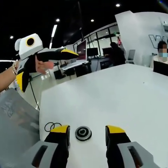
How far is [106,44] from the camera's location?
3.264 meters

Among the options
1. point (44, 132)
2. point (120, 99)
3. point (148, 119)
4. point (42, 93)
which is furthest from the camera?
point (42, 93)

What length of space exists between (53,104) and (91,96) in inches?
7.85

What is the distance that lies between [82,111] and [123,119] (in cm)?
14.7

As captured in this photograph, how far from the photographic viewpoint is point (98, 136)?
154 millimetres

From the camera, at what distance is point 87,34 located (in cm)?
375.3

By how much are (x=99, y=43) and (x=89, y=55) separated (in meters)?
1.597

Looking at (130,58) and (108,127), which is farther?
(130,58)

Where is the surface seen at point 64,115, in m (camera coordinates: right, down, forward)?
(-0.076, 0.118, 0.255)

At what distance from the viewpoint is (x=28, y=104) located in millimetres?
279

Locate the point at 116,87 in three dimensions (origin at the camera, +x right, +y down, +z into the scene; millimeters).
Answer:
(177, 14, 379)

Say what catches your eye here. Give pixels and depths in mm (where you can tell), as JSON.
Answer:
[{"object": "wheel", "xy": [83, 132], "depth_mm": 156}, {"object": "rings", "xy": [52, 126]}]

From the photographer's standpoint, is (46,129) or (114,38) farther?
(114,38)

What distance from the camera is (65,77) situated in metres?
3.772

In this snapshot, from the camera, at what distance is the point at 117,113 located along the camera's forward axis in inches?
8.45

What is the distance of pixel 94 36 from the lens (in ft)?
11.895

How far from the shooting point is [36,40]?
0.152 m

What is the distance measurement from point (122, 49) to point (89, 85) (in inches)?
86.12
